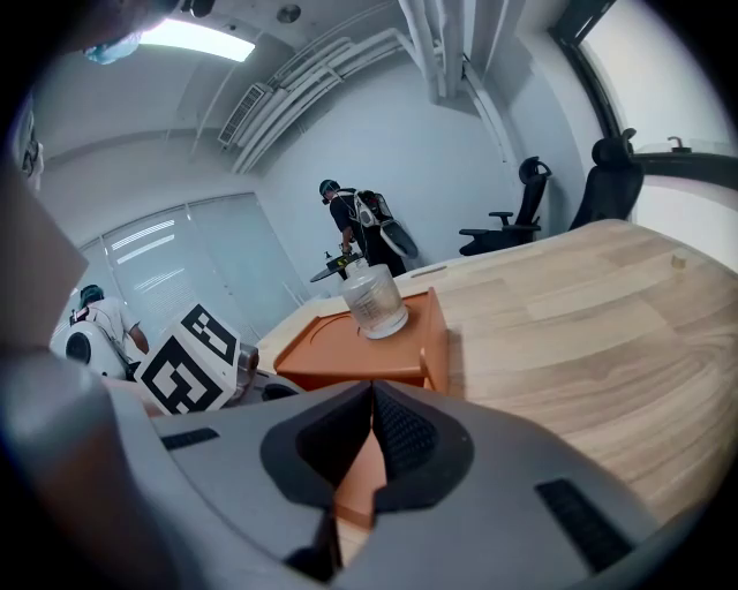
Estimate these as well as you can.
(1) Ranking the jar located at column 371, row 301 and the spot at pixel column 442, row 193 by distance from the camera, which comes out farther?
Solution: The spot at pixel column 442, row 193 is the more distant one.
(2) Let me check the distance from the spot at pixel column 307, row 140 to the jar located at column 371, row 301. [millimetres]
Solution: I get 2743 mm.
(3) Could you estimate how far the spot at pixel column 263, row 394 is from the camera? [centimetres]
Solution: About 14.0 cm from the camera.
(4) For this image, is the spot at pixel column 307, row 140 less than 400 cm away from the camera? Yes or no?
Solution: yes
